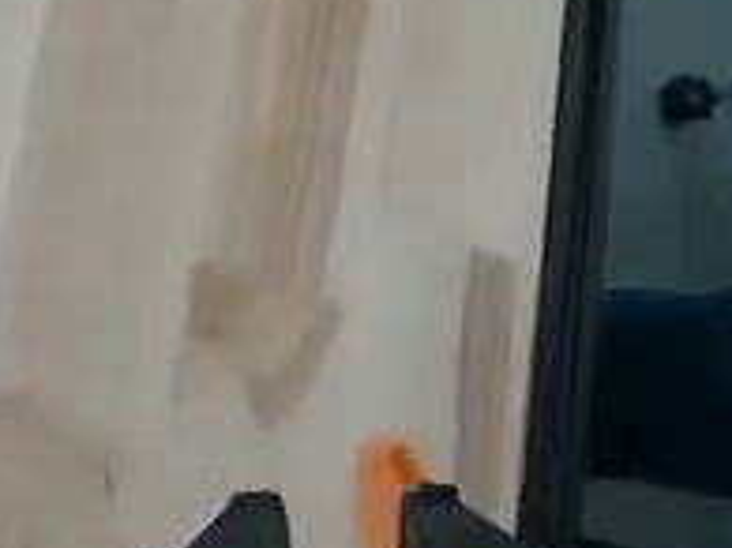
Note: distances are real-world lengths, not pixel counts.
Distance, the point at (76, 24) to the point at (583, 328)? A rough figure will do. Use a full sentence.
The direct distance between the point at (76, 24) and the point at (583, 328) works out to 0.15 meters.
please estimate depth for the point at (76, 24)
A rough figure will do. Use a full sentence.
The camera is separated from the point at (76, 24) by 0.26 meters.
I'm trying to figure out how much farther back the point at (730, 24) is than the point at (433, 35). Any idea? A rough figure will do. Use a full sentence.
Measured from the camera, the point at (730, 24) sits behind the point at (433, 35) by 1.52 meters.
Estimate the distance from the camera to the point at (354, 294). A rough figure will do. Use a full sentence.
Along the camera's viewing axis, the point at (354, 294) is 0.29 meters out.
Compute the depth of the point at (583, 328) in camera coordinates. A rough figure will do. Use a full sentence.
In camera coordinates, the point at (583, 328) has a depth of 0.33 meters.
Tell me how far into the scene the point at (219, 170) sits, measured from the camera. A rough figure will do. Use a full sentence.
The depth of the point at (219, 170) is 0.27 meters.
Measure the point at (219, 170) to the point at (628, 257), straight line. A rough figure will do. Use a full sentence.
The vector from the point at (219, 170) to the point at (628, 257) has a length of 1.40 meters.
